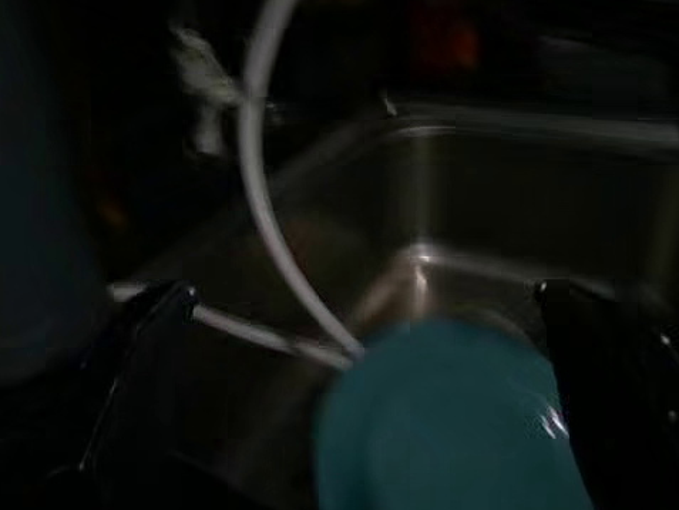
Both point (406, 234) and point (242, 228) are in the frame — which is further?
point (406, 234)

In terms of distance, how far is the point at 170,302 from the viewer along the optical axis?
0.310 feet

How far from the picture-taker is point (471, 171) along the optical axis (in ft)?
2.122

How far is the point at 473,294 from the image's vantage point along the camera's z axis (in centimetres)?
67.0

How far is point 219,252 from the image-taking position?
0.458m

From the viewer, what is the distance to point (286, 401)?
49.2 cm

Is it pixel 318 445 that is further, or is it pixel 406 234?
pixel 406 234

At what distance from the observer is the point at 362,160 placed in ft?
2.024

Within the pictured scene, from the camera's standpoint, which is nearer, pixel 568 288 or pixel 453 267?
pixel 568 288

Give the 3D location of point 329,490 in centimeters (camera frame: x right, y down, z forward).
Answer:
(-0.7, 15.2, 37.8)

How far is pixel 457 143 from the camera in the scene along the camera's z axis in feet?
2.100

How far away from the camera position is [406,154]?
657 millimetres

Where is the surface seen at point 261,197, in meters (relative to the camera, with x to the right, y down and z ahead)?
(-0.056, -0.042, 0.409)

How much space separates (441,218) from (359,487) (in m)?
0.382

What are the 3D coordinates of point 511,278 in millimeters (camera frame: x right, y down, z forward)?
(199, 26, 676)

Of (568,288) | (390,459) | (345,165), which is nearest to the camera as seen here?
(568,288)

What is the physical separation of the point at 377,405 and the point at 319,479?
0.063 m

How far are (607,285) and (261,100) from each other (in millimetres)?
430

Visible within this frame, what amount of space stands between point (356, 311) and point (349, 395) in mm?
232

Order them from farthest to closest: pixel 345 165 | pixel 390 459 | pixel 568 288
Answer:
pixel 345 165, pixel 390 459, pixel 568 288

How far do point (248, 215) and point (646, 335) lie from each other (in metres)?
0.415

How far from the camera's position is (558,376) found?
97mm
